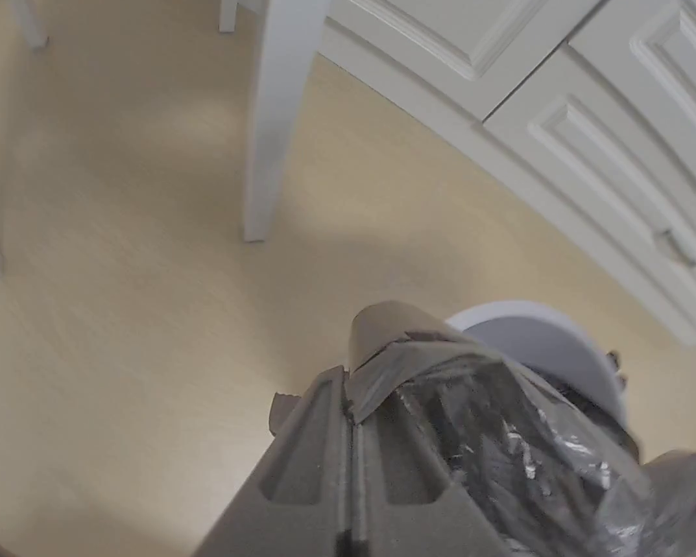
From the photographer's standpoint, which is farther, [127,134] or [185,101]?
[185,101]

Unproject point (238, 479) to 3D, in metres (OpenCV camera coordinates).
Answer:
(-0.117, 0.225, 0.344)

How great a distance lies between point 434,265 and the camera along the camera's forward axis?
46.9cm

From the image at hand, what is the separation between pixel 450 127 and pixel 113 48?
567mm

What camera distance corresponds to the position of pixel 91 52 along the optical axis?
0.36m

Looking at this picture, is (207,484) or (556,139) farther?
(556,139)

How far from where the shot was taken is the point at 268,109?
166 millimetres

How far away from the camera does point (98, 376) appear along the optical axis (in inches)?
12.54

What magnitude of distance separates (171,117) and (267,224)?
8.96 inches

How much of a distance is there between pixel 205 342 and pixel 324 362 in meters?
0.14

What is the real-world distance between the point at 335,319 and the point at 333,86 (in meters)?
0.37

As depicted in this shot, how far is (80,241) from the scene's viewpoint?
13.13 inches

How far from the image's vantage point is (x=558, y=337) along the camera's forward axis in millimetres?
217

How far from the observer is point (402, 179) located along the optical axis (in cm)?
48.5

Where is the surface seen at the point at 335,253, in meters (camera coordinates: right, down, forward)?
(-0.017, -0.032, 0.430)

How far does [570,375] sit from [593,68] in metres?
0.34

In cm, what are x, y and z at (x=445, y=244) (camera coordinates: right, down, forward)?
(14.3, -4.8, 48.2)

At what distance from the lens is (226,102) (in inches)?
16.67

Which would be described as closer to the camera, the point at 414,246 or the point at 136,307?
the point at 136,307

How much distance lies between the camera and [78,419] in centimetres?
30.3

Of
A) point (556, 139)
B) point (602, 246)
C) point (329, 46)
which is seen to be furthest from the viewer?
point (602, 246)

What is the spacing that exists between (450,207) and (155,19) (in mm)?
594

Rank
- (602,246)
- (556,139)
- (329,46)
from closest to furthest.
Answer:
(556,139)
(329,46)
(602,246)
